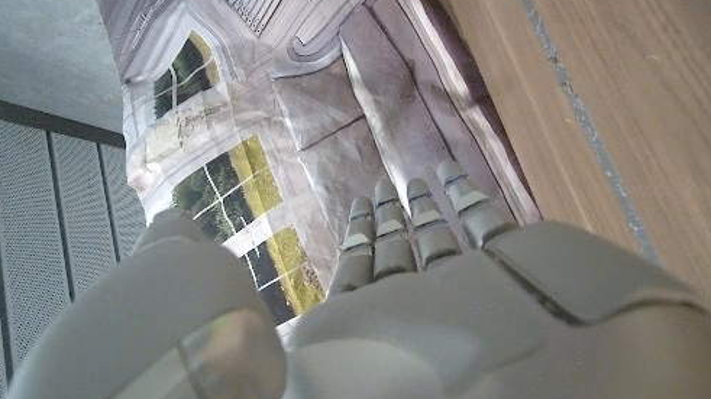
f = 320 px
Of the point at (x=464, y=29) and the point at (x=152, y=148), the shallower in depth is the point at (x=464, y=29).
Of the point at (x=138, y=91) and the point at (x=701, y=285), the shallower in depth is the point at (x=701, y=285).
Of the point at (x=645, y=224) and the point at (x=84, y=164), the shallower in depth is the point at (x=645, y=224).
